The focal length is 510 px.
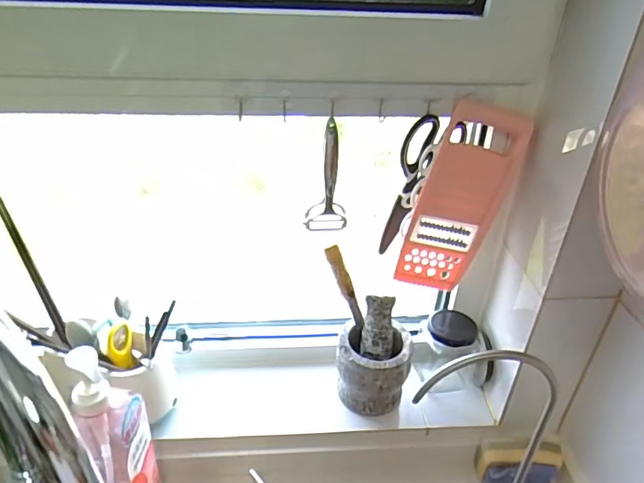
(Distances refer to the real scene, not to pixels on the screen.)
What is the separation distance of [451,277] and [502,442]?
24.1 cm

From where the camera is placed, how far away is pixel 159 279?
94.8cm

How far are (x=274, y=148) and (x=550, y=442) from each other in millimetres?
698

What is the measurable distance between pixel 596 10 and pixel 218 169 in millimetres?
691

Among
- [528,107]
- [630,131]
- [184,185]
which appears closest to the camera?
[630,131]

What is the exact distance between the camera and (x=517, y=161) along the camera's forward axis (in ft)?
2.112

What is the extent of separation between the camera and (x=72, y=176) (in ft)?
3.038

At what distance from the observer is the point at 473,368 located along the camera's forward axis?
780 mm

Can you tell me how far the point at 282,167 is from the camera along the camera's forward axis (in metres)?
1.030

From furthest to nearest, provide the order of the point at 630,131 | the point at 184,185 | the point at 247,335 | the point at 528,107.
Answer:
the point at 184,185 > the point at 247,335 > the point at 528,107 > the point at 630,131

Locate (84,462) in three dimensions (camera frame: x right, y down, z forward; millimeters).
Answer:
(-149, 139, 321)

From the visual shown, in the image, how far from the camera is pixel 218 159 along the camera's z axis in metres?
1.013

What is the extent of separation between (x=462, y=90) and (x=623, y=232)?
0.949ft

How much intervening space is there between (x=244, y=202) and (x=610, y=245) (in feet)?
2.417

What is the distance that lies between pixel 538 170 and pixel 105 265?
70.8cm

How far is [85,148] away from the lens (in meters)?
0.928

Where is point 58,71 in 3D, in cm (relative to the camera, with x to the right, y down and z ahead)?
(-40.3, -26.1, 78.2)

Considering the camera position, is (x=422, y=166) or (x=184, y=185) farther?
(x=184, y=185)

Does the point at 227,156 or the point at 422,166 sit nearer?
the point at 422,166

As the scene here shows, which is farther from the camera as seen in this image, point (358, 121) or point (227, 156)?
point (227, 156)

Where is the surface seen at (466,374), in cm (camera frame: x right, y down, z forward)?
(22.3, 20.5, 78.9)

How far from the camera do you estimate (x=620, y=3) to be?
0.529m

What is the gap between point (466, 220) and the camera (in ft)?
2.247
